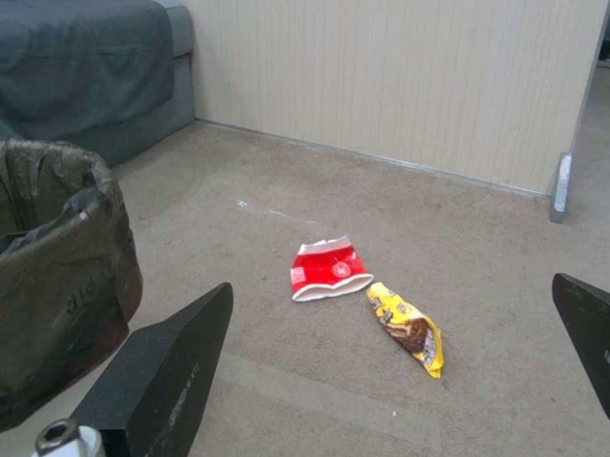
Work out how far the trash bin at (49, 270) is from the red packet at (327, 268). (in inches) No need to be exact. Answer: 21 inches
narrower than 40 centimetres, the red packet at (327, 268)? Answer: yep
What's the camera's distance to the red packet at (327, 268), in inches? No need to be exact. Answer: 34 inches
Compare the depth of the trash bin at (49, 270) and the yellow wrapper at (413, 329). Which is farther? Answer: the yellow wrapper
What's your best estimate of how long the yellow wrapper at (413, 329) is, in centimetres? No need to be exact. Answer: 19 centimetres
